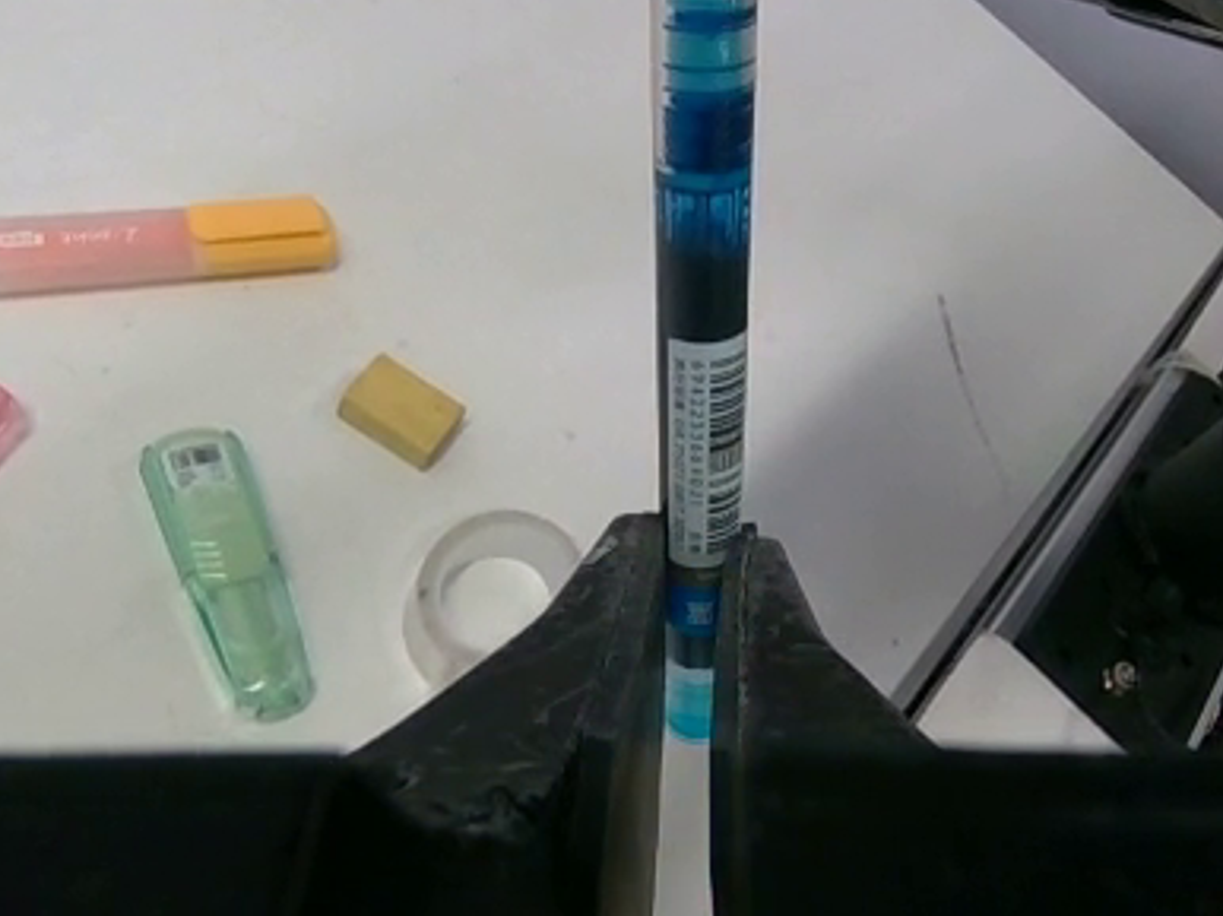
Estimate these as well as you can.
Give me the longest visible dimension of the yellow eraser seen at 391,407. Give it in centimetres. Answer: About 3.4 cm, I think.
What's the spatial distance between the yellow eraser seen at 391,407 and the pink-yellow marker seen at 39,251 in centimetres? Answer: It's about 10.9 cm.
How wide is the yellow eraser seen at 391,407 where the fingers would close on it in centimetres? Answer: That'd be about 2.4 cm.
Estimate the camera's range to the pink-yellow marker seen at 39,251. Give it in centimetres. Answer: It's about 35.7 cm away.
